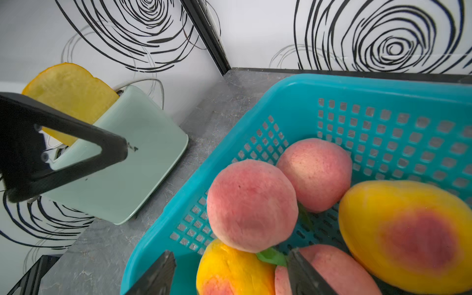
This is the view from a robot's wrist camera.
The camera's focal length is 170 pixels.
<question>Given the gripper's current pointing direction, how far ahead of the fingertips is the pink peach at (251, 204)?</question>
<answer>About 2.8 cm, forward only.</answer>
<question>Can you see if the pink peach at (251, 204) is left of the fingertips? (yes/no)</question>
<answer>no</answer>
